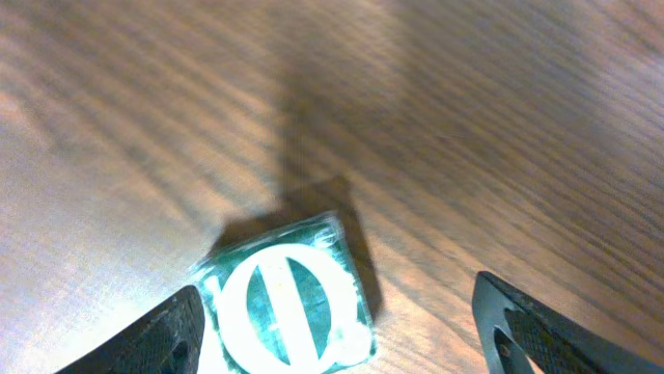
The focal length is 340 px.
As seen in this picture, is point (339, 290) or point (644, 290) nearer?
point (339, 290)

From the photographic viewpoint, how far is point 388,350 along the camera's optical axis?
165 millimetres

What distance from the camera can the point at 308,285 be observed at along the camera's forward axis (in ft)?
0.440

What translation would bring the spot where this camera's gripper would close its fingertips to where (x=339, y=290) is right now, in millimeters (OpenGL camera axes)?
(5, -7, -40)

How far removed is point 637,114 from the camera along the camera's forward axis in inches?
6.84

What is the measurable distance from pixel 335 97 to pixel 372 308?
0.343 ft

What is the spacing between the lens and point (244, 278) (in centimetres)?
13.4

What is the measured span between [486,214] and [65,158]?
20.4cm

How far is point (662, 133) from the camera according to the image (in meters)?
0.174

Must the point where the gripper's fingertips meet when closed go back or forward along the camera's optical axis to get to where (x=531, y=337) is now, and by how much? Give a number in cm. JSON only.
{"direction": "back", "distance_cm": 2.4}

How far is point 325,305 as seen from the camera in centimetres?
13.4

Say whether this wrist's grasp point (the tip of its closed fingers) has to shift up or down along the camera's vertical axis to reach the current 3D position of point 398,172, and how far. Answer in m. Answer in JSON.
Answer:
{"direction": "up", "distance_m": 0.041}

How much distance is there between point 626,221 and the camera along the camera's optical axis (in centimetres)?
17.3

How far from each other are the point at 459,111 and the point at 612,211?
0.096m

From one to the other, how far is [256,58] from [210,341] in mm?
137

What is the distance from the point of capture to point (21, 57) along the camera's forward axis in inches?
6.12

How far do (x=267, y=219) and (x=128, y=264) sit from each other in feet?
0.225

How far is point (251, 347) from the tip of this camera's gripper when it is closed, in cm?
5.7

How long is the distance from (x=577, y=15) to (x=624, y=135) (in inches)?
2.64

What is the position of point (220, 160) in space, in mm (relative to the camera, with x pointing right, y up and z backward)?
(-52, 12, -161)

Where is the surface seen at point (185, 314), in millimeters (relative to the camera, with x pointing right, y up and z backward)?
(-38, -34, -87)

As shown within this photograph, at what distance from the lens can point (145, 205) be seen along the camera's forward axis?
15.8cm

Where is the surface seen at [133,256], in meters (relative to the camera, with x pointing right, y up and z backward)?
(-0.092, -0.033, -0.158)

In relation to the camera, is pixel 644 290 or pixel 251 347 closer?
pixel 251 347
